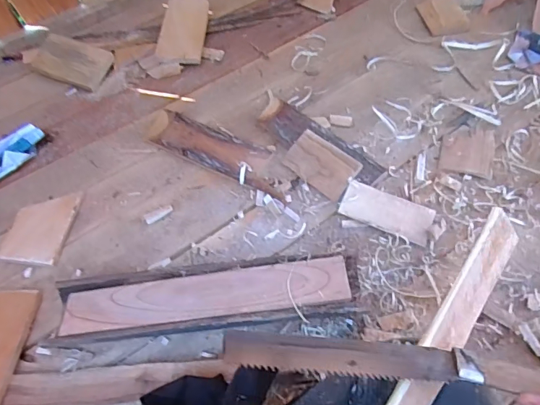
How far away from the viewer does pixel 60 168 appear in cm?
78.2

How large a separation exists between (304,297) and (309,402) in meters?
0.158

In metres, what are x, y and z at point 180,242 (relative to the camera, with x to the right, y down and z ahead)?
(-0.145, 0.064, 0.689)

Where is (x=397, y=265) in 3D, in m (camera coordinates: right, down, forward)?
(0.189, 0.094, 0.646)

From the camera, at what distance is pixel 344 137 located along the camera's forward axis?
79.5 cm

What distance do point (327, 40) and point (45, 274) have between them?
73.6cm

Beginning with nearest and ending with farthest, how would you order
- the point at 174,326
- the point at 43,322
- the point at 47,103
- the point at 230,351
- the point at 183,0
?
the point at 230,351, the point at 174,326, the point at 43,322, the point at 47,103, the point at 183,0

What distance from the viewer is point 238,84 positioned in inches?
35.19

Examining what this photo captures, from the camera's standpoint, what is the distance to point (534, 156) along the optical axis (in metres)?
0.747

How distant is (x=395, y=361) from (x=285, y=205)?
392 millimetres

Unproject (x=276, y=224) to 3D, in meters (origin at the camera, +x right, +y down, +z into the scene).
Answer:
(0.010, 0.035, 0.693)

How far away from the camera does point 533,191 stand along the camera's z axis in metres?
0.704

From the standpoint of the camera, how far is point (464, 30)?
952 millimetres

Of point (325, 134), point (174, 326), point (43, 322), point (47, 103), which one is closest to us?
point (174, 326)

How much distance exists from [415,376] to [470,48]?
793mm

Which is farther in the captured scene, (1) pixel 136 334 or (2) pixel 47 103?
(2) pixel 47 103

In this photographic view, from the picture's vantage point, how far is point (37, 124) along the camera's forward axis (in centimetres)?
83.1

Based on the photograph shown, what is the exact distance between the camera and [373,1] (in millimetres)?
1030

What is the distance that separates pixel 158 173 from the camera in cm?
77.1

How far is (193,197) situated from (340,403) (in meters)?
0.434

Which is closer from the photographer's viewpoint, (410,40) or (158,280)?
(158,280)

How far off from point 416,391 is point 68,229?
58.4 centimetres
